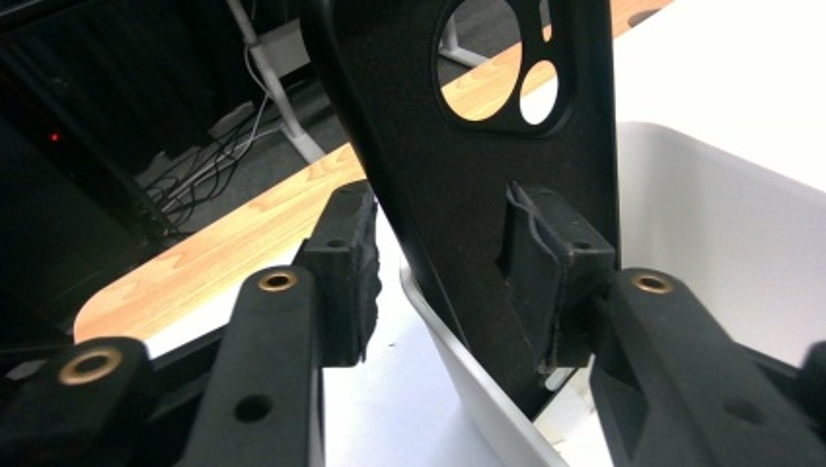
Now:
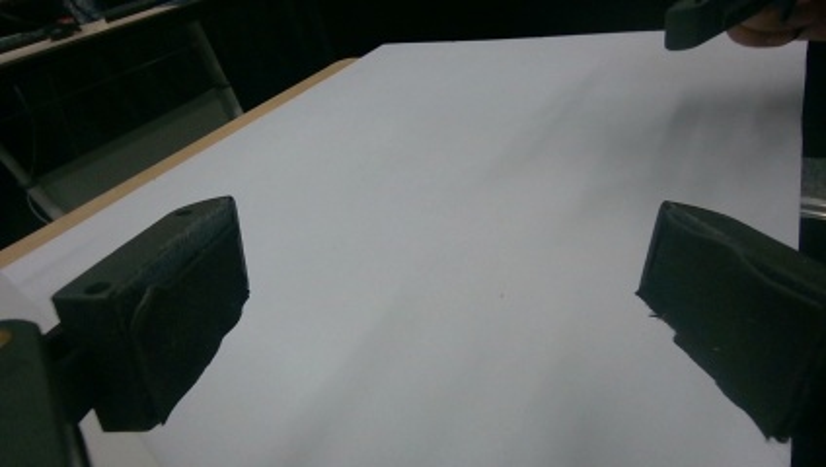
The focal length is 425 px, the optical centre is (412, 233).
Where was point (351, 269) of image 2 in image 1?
out of view
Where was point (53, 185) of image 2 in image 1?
[270, 47]
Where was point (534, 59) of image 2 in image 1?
out of view
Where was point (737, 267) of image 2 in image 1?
on the gripper
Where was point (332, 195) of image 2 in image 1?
out of view
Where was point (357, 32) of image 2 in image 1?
out of view
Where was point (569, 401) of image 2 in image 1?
out of view
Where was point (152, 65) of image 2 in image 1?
out of view
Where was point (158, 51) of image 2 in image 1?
out of view
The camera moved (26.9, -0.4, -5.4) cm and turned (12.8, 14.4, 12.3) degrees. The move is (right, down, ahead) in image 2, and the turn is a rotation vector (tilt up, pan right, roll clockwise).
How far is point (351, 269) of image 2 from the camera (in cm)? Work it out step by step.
Match in image 1: out of view, so can't triangulate
Depth by eye ≈ 26.1 cm
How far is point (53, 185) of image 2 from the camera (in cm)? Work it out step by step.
Match in image 1: (270, 47)
Lens distortion: small
Corrected for the turn = (270, 47) rotated by (-12.8, -14.4, -12.3) degrees = (122, 182)
Shift in x = 122 − 53 = 69 px
Pixels from centre = 122 − 412 = -290 px
Depth = (focal length × move right − pixels from centre × move ahead) ÷ shift = (425 × 26.9 − (-290) × (-5.4)) ÷ 69 = (11432.5 − 1566) ÷ 69 = 9866.5 ÷ 69 = 143.0 cm
